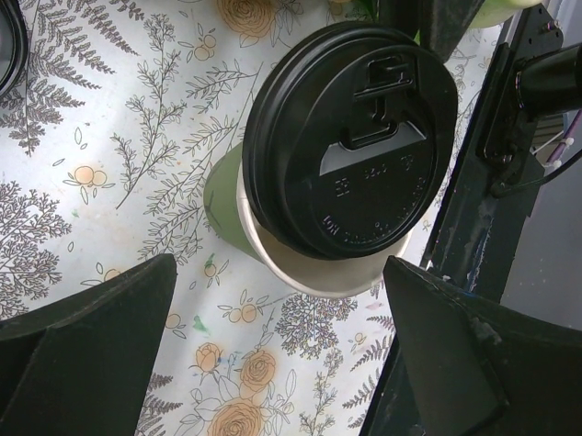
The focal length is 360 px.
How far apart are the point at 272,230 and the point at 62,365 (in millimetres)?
74

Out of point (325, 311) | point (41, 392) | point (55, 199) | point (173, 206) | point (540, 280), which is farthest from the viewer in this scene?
point (540, 280)

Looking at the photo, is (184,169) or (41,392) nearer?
(41,392)

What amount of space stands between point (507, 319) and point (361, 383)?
0.25 metres

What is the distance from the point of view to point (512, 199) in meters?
0.40

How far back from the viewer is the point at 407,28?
0.426 feet

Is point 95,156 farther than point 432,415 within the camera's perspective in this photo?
Yes

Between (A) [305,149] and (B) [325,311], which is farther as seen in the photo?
(B) [325,311]

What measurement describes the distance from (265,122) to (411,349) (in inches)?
3.49

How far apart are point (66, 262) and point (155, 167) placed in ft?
0.24

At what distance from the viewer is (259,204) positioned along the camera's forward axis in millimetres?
124

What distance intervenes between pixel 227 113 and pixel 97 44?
0.274 ft

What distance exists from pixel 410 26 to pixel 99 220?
184 millimetres

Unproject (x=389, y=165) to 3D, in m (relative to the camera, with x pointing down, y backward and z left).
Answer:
(-0.020, -0.138, -0.037)

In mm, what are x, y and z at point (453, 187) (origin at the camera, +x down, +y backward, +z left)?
(-29, -352, -158)

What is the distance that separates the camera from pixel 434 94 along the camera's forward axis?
0.420 ft

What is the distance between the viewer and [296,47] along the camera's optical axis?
116mm

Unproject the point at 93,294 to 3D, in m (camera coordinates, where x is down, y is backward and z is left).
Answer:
(0.021, -0.098, 0.055)

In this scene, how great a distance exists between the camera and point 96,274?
204 mm

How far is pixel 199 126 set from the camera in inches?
9.10

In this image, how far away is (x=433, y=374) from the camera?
0.10 metres

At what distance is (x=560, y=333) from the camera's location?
7.2 centimetres

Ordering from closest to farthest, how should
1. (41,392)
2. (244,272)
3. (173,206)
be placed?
1. (41,392)
2. (173,206)
3. (244,272)
